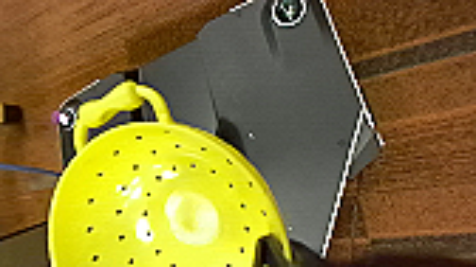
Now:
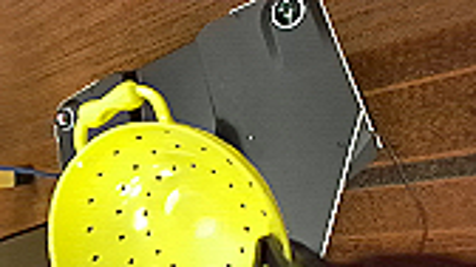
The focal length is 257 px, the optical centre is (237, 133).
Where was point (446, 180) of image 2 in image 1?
[408, 69]
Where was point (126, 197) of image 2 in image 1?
moved
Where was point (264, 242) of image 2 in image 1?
on the gripper
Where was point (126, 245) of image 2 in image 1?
moved
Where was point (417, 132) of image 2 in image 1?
[381, 26]
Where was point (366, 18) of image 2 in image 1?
out of view
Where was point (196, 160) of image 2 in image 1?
moved
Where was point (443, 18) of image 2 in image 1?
out of view
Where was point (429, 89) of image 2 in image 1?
out of view
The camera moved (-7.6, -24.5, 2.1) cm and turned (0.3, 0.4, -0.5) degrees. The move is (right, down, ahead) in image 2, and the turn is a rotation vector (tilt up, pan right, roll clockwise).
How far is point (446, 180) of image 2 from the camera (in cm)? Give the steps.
Same point in image 1: (408, 69)
Lens distortion: small
Without the rotation = (408, 69) rotated by (-0.3, -0.4, 0.5) degrees = (406, 72)
Parallax in y = 72 - 180 = -108 px
Pixels from centre = 72 - 133 = -61 px
Depth = (focal length * move down - pixels from centre * move ahead) / parallax = (257 * (-24.5) - (-61) * 2.1) / (-108) = (-6296.5 - (-128.1)) / (-108) = -6168.4 / (-108) = 57.1 cm
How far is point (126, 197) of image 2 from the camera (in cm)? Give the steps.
Same point in image 1: it moved, so can't triangulate
Depth ~ 14.7 cm
